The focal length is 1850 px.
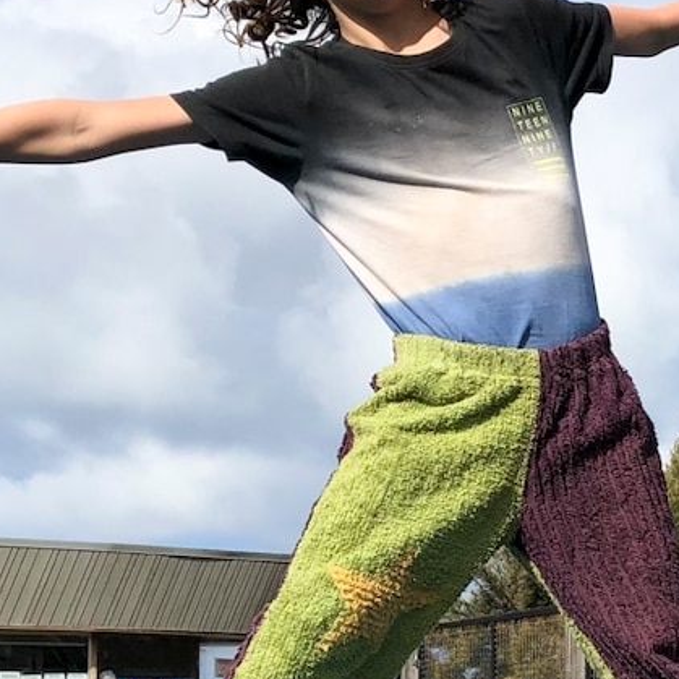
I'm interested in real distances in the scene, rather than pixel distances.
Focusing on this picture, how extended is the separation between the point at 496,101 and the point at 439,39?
156 millimetres

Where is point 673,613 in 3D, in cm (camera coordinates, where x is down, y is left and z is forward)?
(41, -50, 273)

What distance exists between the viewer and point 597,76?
310cm

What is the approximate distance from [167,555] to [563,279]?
19554mm

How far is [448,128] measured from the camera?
2.90 metres

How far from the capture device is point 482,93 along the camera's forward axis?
9.60 feet

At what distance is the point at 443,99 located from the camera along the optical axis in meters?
2.91

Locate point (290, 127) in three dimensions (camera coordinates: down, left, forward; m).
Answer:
(-0.34, 0.08, 2.94)

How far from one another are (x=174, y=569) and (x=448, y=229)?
19.6m

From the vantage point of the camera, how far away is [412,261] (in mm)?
2855

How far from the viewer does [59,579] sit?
70.2ft

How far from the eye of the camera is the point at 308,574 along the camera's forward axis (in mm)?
2746

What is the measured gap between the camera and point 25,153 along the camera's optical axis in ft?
9.37

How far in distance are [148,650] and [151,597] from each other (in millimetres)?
756

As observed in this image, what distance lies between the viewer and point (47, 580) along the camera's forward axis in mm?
21306

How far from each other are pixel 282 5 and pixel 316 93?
0.32 metres

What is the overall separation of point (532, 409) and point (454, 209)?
346mm

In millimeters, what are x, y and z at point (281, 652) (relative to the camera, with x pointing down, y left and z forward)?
(464, 87, 2736)
